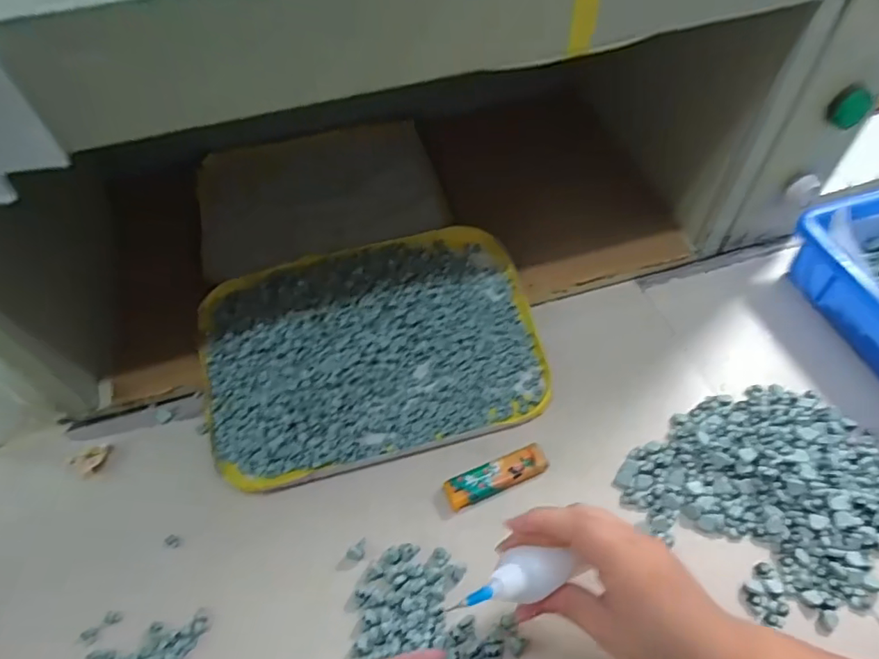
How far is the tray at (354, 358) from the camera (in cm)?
45.5
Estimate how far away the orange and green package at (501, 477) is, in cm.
40.1
